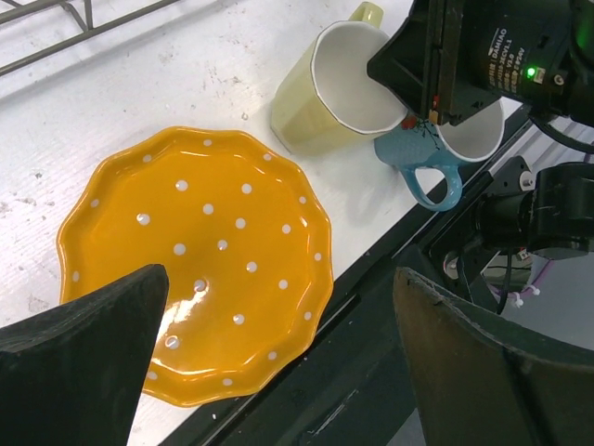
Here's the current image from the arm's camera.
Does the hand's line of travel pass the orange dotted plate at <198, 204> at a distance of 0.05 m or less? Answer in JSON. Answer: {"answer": false}
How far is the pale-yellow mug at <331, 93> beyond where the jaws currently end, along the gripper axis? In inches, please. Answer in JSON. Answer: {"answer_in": 7.6}
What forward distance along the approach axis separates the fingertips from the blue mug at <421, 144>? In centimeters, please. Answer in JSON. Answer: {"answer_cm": 19.2}
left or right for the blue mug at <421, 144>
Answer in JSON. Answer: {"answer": "right"}
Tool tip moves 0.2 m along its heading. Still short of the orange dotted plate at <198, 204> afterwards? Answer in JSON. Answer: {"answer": false}
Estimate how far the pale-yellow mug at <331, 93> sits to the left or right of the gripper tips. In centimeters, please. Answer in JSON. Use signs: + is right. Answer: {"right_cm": 3.3}
